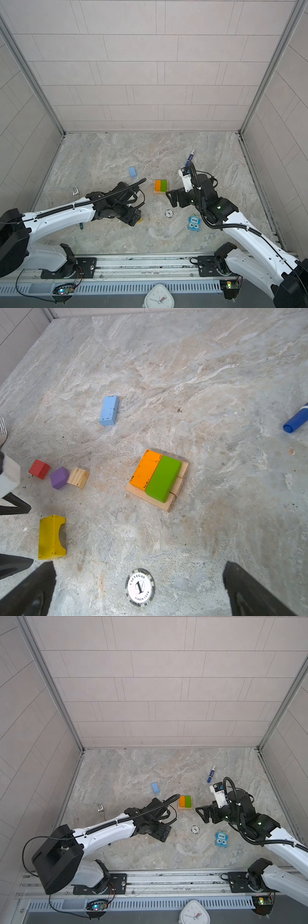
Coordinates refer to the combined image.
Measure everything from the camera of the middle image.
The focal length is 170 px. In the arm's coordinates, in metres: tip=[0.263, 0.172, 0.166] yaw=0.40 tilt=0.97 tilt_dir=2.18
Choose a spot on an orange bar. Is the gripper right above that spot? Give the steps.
Orange bar: at (146, 469)
Going straight down, the gripper lands at: (170, 570)
Gap right in the image ≈ -0.021 m
Gap up in the image ≈ 0.126 m
Image right, in the arm's axes = (cos(yaw), sin(yaw)) = (cos(0.40), sin(0.40)) = (0.921, 0.389)
Image up, in the arm's axes = (-sin(yaw), cos(yaw)) = (-0.389, 0.921)
Move = gap right × image right + gap up × image up = -0.021 × (0.921, 0.389) + 0.126 × (-0.389, 0.921) = (-0.068, 0.108) m
New position = tip + move = (0.263, 0.172) + (-0.068, 0.108) = (0.195, 0.280) m
Length of the move = √((-0.068)² + 0.108²) = 0.128 m
Lined up (within 0.02 m)? 0.128 ≥ 0.02, so no
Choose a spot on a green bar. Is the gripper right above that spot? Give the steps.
Green bar: at (163, 478)
Going straight down, the gripper lands at: (170, 570)
Gap right in the image ≈ 0.004 m
Gap up in the image ≈ 0.107 m
Image right, in the arm's axes = (cos(yaw), sin(yaw)) = (cos(0.40), sin(0.40)) = (0.921, 0.389)
Image up, in the arm's axes = (-sin(yaw), cos(yaw)) = (-0.389, 0.921)
Move = gap right × image right + gap up × image up = 0.004 × (0.921, 0.389) + 0.107 × (-0.389, 0.921) = (-0.038, 0.100) m
New position = tip + move = (0.263, 0.172) + (-0.038, 0.100) = (0.225, 0.272) m
Length of the move = √((-0.038)² + 0.100²) = 0.107 m
Lined up (within 0.02 m)? 0.107 ≥ 0.02, so no
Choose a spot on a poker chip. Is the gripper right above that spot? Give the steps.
Poker chip: at (140, 587)
Going straight down, the gripper lands at: (170, 570)
Gap right in the image ≈ -0.041 m
Gap up in the image ≈ -0.017 m
Image right, in the arm's axes = (cos(yaw), sin(yaw)) = (cos(0.40), sin(0.40)) = (0.921, 0.389)
Image up, in the arm's axes = (-sin(yaw), cos(yaw)) = (-0.389, 0.921)
Move = gap right × image right + gap up × image up = -0.041 × (0.921, 0.389) + (-0.017) × (-0.389, 0.921) = (-0.031, -0.032) m
New position = tip + move = (0.263, 0.172) + (-0.031, -0.032) = (0.232, 0.140) m
Length of the move = √((-0.031)² + (-0.032)²) = 0.045 m
Lined up (within 0.02 m)? 0.045 ≥ 0.02, so no
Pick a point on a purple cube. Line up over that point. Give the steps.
Purple cube: at (60, 477)
Going straight down, the gripper lands at: (170, 570)
Gap right in the image ≈ -0.188 m
Gap up in the image ≈ 0.145 m
Image right, in the arm's axes = (cos(yaw), sin(yaw)) = (cos(0.40), sin(0.40)) = (0.921, 0.389)
Image up, in the arm's axes = (-sin(yaw), cos(yaw)) = (-0.389, 0.921)
Move = gap right × image right + gap up × image up = -0.188 × (0.921, 0.389) + 0.145 × (-0.389, 0.921) = (-0.230, 0.060) m
New position = tip + move = (0.263, 0.172) + (-0.230, 0.060) = (0.033, 0.232) m
Length of the move = √((-0.230)² + 0.060²) = 0.238 m
Lined up already (within 0.02 m)? 0.238 ≥ 0.02, so no
